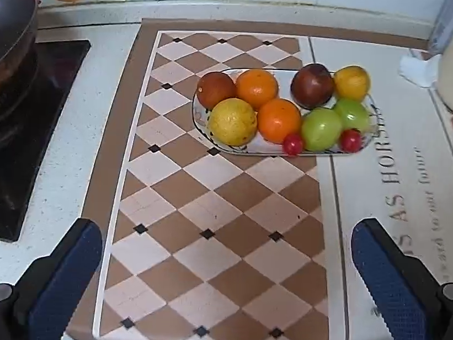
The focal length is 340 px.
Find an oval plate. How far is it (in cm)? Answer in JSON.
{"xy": [256, 150], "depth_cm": 45.7}
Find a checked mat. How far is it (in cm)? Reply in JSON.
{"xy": [223, 237], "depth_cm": 39.5}
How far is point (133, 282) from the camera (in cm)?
35.6
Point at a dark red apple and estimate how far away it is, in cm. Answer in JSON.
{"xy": [312, 84], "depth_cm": 46.6}
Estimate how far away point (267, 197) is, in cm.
42.8
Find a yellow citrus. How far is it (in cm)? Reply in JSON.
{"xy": [232, 121], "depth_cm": 42.2}
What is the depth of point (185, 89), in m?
0.539
